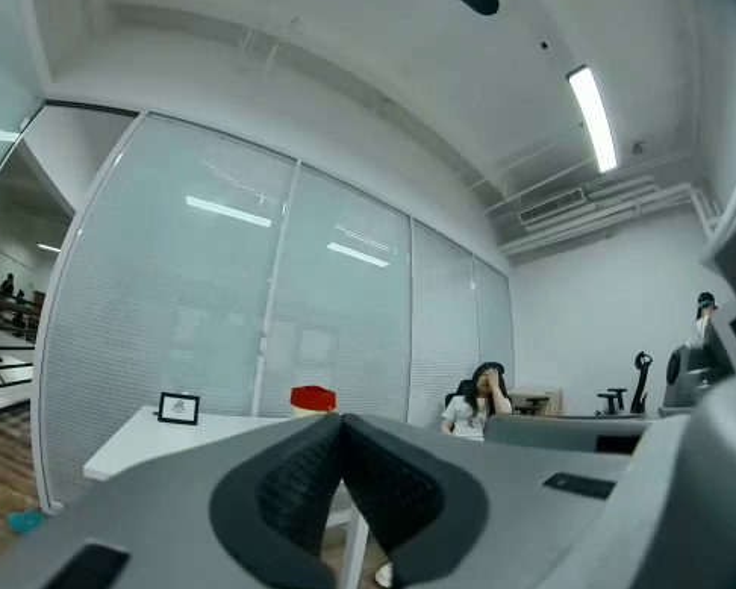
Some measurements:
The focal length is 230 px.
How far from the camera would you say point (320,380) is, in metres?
1.167 metres
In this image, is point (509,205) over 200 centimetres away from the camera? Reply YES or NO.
YES
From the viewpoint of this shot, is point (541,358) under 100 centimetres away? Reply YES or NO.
NO
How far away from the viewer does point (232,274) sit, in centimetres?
100.2 centimetres
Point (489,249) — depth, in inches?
115.9 inches
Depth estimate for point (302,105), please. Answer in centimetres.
151.8 centimetres
